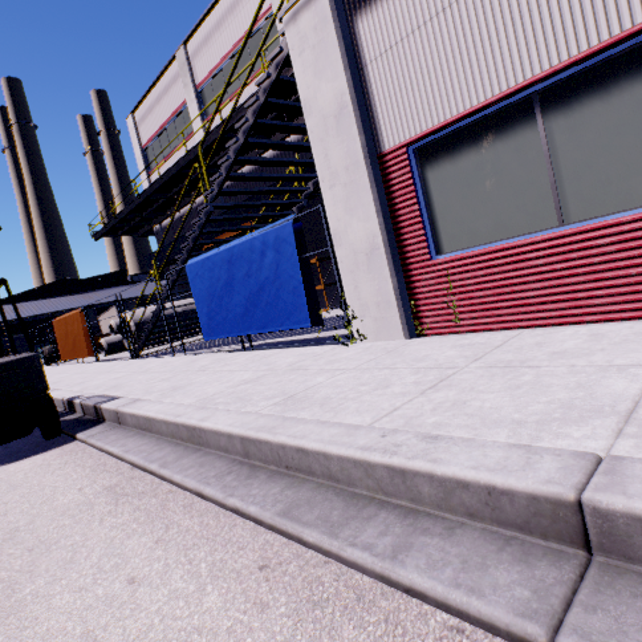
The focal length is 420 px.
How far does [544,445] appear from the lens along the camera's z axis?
1.91 m

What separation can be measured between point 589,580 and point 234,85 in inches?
900

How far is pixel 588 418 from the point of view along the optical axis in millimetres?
2068

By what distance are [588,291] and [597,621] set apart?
3.83 metres

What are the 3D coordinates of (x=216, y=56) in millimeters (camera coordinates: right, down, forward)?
(-5118, -13006, 20248)

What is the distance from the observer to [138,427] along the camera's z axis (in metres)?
4.70

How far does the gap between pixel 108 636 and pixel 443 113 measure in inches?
214

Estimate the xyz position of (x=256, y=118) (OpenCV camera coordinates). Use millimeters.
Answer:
(-1181, -3712, 7606)

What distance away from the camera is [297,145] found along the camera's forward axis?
9061 mm

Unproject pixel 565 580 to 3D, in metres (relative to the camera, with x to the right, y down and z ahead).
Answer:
(0.79, 0.83, 1.41)

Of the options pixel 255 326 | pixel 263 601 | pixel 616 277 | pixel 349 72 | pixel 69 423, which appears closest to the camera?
pixel 263 601

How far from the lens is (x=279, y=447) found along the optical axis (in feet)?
9.01

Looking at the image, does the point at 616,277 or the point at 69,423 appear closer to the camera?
the point at 616,277

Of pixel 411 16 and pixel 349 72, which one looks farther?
pixel 349 72

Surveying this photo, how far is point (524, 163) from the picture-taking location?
181 inches

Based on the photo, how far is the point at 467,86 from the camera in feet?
15.4

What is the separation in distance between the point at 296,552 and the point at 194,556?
55cm

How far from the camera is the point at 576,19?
12.7 ft

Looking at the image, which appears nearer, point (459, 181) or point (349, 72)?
point (459, 181)

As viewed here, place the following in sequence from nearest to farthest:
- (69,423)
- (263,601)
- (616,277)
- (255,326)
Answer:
(263,601) → (616,277) → (69,423) → (255,326)

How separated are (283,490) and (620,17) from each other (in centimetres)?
477

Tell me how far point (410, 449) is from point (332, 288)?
53.2ft

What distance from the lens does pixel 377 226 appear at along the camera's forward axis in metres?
5.74
